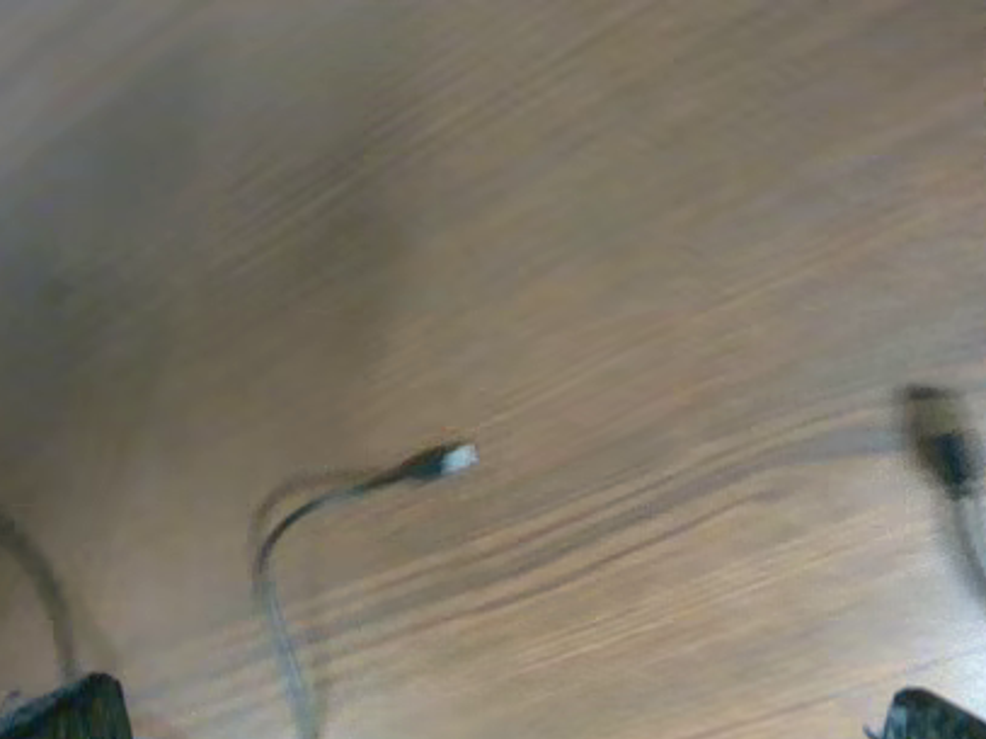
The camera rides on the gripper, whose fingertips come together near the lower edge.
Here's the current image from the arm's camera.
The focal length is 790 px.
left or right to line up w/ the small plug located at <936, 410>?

right

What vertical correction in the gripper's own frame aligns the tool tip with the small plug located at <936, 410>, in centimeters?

down by 3.5

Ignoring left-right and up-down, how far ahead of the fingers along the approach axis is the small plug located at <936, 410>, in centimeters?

18.0

